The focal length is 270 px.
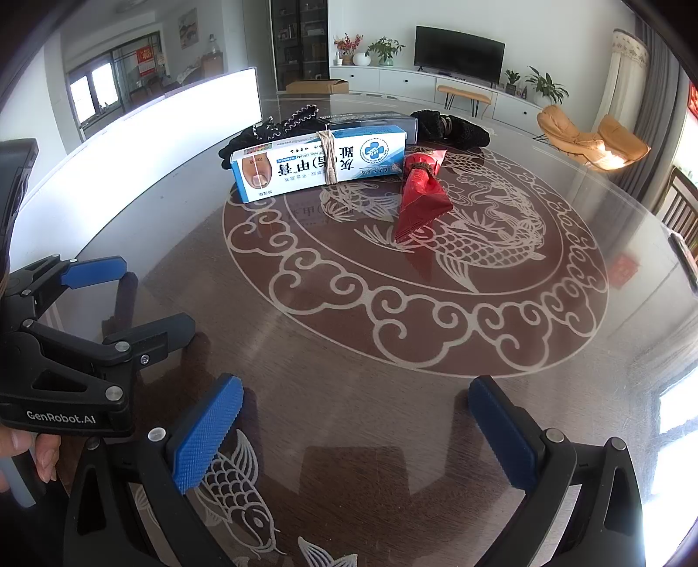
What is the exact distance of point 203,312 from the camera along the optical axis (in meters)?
0.136

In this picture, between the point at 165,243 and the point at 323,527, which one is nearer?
the point at 323,527

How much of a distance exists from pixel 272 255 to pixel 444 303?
0.106 meters

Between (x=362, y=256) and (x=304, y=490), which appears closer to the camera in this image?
(x=304, y=490)

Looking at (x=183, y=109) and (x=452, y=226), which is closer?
(x=452, y=226)

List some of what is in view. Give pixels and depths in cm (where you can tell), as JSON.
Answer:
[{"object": "tall white panel", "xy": [144, 127]}, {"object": "red wrapped cone", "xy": [419, 196], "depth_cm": 15.3}]

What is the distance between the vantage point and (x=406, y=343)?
125 mm

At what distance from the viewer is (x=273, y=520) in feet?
0.252

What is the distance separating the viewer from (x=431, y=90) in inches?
75.92

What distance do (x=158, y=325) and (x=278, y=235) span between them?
9.8 centimetres

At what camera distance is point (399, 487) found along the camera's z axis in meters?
0.087

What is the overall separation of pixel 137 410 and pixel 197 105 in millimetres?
351

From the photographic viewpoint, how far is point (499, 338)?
0.126 meters

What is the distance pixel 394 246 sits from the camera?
164 millimetres

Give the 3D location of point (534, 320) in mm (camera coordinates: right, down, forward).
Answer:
(105, 12, 131)

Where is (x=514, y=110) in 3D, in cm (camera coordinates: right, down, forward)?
(147.4, -173.9, 167.2)

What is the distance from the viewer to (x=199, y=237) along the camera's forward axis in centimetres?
17.4

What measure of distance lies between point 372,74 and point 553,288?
9.842 ft
